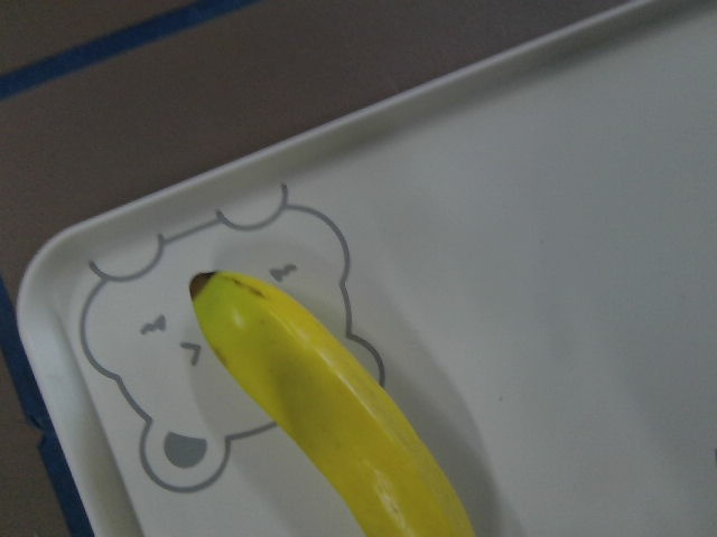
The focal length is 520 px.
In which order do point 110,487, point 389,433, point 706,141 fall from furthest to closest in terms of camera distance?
point 706,141 > point 110,487 > point 389,433

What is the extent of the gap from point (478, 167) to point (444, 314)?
61 mm

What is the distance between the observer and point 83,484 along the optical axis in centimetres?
19.1

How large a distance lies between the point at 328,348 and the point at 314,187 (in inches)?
2.72

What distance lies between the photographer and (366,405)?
0.167 metres

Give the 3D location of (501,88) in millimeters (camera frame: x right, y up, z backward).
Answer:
(58, 75, -213)

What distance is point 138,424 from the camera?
0.195 m

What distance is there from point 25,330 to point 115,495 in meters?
0.070

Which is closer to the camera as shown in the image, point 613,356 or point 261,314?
point 261,314

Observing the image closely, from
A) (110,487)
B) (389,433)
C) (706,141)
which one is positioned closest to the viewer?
(389,433)

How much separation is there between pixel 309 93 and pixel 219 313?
98 mm

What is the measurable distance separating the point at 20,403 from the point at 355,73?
0.181 m

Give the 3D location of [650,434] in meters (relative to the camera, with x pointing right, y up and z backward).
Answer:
(0.115, -0.064, -0.204)

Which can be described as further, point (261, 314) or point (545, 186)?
point (545, 186)

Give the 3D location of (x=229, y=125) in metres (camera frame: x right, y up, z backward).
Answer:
(-0.052, 0.058, -0.207)

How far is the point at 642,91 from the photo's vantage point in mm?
217

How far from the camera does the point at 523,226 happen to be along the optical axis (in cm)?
20.9

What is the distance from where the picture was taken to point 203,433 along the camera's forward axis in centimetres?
19.6

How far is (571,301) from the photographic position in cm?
20.8

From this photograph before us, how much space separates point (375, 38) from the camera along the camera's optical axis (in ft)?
0.699

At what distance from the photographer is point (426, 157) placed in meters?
0.210

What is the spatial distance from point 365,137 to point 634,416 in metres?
0.154
